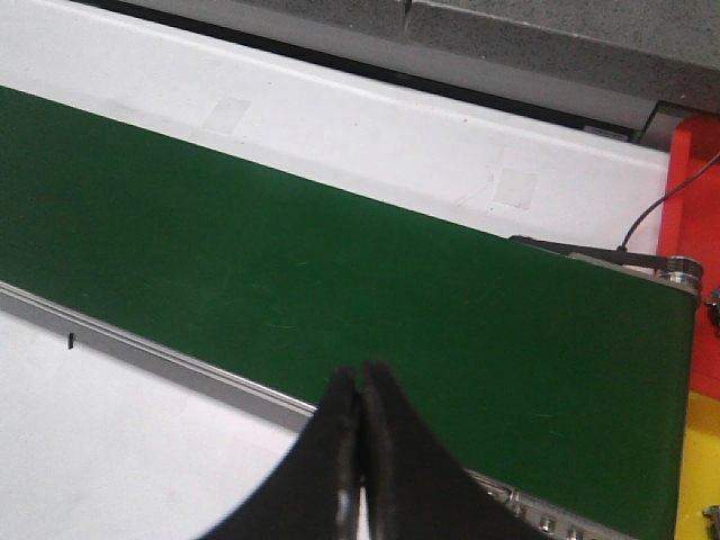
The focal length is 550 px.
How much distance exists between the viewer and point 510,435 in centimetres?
29.3

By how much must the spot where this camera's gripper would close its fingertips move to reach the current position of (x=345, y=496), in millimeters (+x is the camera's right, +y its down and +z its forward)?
(-4, -2, -47)

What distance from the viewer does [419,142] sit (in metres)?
0.504

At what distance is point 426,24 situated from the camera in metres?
0.474

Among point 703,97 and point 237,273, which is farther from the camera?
point 703,97

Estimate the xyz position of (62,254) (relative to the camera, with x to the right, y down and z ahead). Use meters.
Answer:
(-0.191, -0.001, 0.362)

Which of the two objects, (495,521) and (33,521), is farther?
(33,521)

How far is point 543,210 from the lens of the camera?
1.497 feet

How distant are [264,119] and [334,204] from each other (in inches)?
7.37

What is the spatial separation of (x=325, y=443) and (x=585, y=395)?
0.857 ft

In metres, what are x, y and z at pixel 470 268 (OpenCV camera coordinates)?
(0.072, 0.007, 0.348)

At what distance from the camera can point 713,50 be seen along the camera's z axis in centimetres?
42.1

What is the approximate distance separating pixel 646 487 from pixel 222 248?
27.4cm

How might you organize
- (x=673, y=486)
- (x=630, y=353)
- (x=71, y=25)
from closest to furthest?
(x=673, y=486) < (x=630, y=353) < (x=71, y=25)

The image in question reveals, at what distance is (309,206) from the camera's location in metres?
0.378

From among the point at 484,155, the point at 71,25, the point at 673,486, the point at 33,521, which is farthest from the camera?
the point at 71,25

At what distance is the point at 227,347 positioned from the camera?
0.324 metres

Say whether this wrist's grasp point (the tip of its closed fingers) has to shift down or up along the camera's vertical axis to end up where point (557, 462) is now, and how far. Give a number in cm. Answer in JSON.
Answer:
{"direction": "down", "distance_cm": 7.3}

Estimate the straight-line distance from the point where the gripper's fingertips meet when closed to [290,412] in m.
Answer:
0.218

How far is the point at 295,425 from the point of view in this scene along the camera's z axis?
0.366m

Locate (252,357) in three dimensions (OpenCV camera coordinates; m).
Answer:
(-0.060, 0.058, 0.320)

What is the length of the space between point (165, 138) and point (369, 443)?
0.378 m

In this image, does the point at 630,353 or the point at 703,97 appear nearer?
the point at 630,353

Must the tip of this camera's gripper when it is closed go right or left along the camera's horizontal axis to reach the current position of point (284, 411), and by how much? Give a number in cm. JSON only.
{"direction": "left", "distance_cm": 4.5}

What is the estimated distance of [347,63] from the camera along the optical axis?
56.0 cm

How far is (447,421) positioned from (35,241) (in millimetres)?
288

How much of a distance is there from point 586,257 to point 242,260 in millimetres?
218
